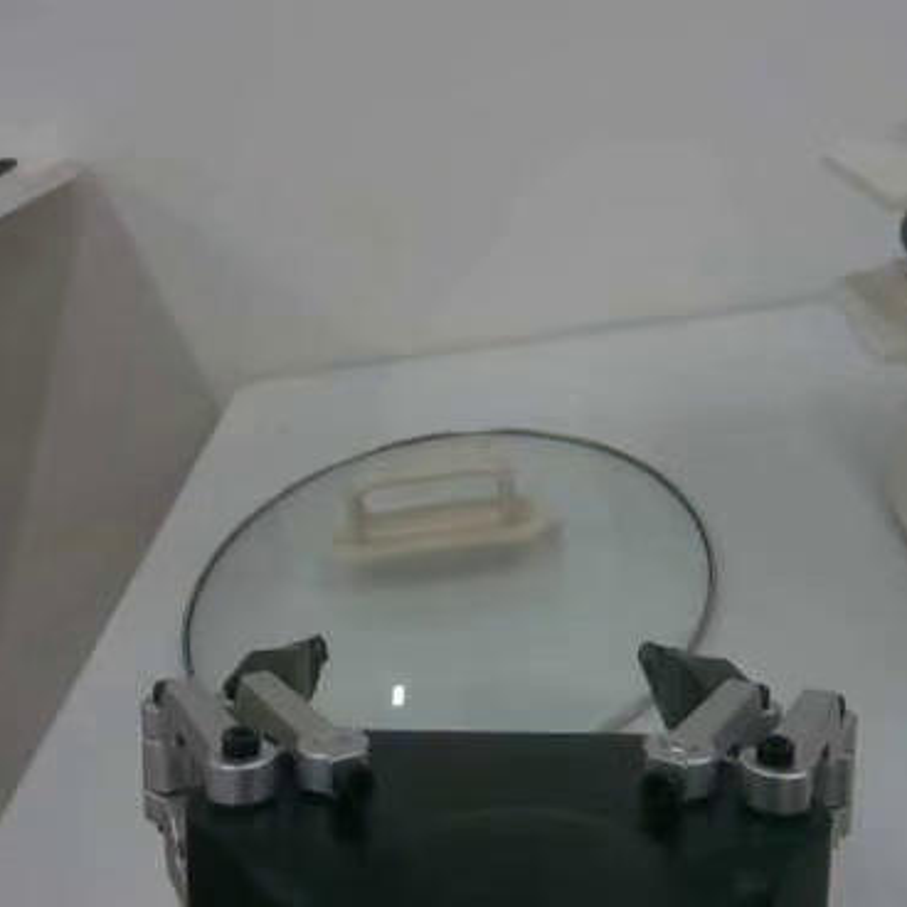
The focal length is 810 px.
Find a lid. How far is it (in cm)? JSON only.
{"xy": [486, 558], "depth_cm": 44.0}
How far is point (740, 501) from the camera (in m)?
0.448
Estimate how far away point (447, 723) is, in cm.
35.3
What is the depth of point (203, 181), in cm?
62.3
